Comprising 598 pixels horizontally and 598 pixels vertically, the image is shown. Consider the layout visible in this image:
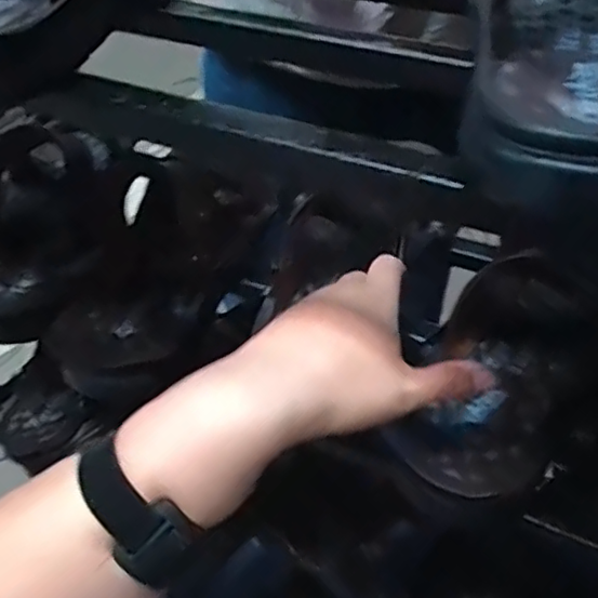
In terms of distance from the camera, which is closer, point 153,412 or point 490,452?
point 153,412

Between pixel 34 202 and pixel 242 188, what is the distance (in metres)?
0.20

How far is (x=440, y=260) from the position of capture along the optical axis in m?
0.52

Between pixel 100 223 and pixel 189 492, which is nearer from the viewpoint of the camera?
pixel 189 492

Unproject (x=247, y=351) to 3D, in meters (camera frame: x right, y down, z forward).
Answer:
(-0.027, 0.028, 0.362)

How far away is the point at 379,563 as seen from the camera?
1.971 ft

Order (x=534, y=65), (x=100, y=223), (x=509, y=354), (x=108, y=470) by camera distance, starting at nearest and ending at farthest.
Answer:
(x=534, y=65)
(x=108, y=470)
(x=509, y=354)
(x=100, y=223)

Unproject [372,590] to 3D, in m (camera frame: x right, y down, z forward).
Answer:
(0.069, 0.266, 0.623)

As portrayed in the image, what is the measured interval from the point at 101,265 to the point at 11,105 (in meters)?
0.21

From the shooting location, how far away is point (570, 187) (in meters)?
0.23

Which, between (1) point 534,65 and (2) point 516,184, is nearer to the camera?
(2) point 516,184

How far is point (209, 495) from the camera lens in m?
0.33

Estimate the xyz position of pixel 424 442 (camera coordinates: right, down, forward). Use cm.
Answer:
(7.5, 8.5, 39.5)

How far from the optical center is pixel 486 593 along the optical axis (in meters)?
0.54

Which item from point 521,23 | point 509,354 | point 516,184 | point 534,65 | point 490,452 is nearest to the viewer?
point 516,184

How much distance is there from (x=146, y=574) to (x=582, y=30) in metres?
0.33

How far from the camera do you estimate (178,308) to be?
0.50 meters

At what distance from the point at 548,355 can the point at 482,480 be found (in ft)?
0.36

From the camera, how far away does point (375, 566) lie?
1.976 feet

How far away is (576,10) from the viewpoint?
32.4cm

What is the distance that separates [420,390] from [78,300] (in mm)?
280

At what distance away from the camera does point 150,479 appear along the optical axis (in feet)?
1.09
